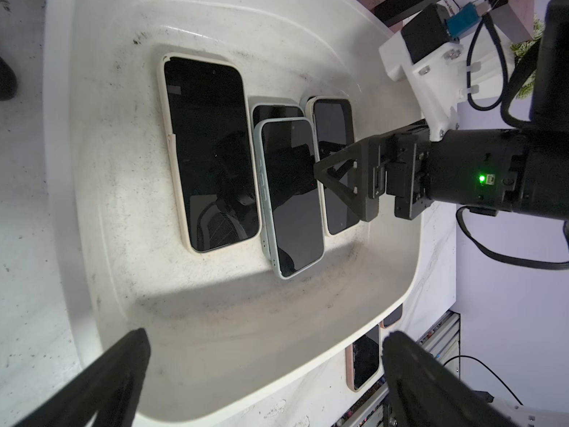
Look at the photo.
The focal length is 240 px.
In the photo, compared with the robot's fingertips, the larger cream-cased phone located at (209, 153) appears higher.
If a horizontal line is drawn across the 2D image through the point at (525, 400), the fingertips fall above it.
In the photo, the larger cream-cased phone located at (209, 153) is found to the left of the gripper.
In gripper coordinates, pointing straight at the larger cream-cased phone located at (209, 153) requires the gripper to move up.
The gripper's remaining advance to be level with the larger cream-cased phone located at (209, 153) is 0.144 meters.
